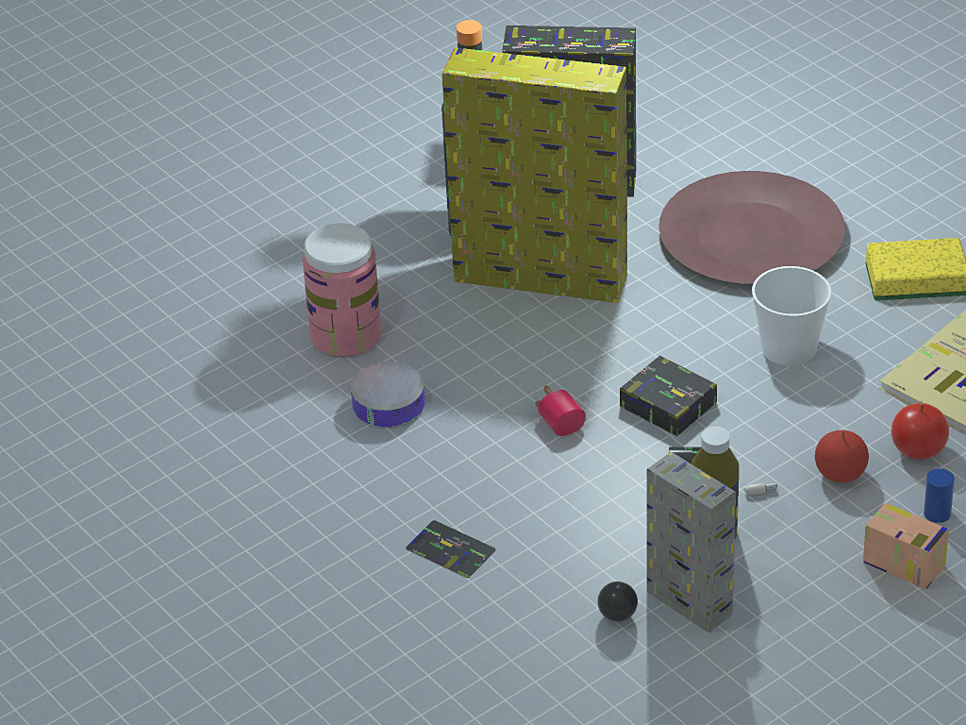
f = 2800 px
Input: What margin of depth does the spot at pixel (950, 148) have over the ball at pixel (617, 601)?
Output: Just about 0.65m.
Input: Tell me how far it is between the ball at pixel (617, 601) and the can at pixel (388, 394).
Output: Just about 0.43m.
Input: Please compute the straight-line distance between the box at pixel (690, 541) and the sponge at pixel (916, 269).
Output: Looks like 0.63m.
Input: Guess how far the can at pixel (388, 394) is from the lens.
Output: It's 3.22m away.
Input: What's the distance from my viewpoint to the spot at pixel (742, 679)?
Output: Somewhere near 2.91m.
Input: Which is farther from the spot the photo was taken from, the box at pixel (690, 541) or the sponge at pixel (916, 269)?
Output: The sponge is further.
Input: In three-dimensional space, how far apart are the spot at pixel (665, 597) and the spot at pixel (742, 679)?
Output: About 0.13m apart.
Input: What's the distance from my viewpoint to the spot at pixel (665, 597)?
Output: Somewhere near 2.99m.
